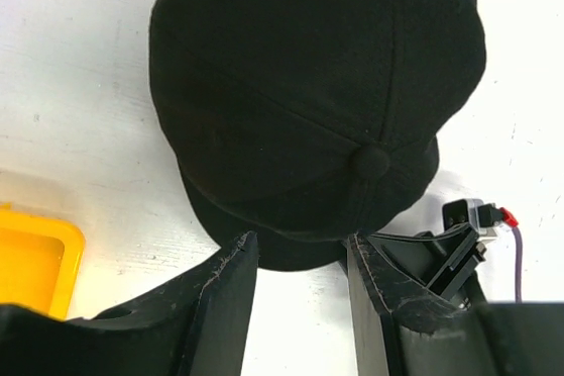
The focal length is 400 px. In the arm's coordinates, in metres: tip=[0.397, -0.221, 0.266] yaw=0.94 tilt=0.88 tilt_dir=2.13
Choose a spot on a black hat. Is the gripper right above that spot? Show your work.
Black hat: at (310, 74)
Where the gripper would land: (257, 221)
Error right in the picture ≈ 0.010 m
Error up in the picture ≈ 0.066 m
Picture right, in the arm's axes = (cos(yaw), sin(yaw)) = (cos(0.94), sin(0.94)) = (0.590, 0.808)
Picture up, in the arm's axes = (-sin(yaw), cos(yaw)) = (-0.808, 0.590)
Move = error right * picture right + error up * picture up = 0.010 * (0.590, 0.808) + 0.066 * (-0.808, 0.590) = (-0.047, 0.047) m
Goal = tip + move = (0.397, -0.221) + (-0.047, 0.047) = (0.350, -0.174) m
Length of the move = sqrt((-0.047)^2 + 0.047^2) = 0.066 m
Lined up (within 0.02 m)? 0.066 >= 0.02, so no
